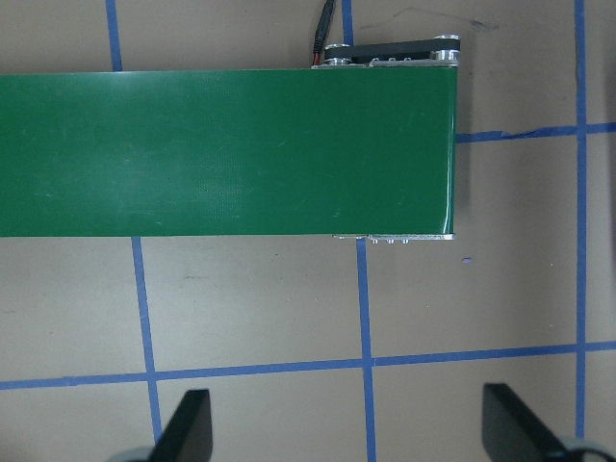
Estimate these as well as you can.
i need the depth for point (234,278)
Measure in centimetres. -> 48.8 cm
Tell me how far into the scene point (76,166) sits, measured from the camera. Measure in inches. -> 15.9 in
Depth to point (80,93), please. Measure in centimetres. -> 39.9 cm
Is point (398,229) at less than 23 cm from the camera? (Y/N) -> N
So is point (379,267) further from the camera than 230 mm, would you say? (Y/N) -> Y
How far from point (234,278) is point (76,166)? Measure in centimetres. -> 19.0 cm
